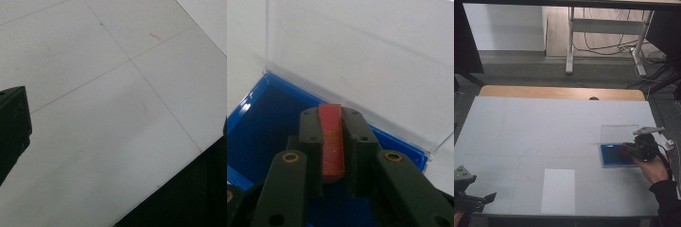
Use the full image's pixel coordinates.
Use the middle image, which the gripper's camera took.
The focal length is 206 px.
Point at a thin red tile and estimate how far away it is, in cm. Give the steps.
Location: (331, 142)
Edge pixels: (330, 104), (333, 182)
Size in pixels = sqrt((333 - 330)^2 + (182 - 104)^2) = 78 px
Actual size: about 3.8 cm
Distance = focal length * actual size / size in pixels = 206 * 3.8 / 78 = 10.0 cm
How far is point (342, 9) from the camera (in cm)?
21.9
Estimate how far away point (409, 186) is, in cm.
5.7
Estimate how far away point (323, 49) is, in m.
0.20
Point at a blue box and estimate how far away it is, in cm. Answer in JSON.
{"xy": [253, 128], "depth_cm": 14.8}
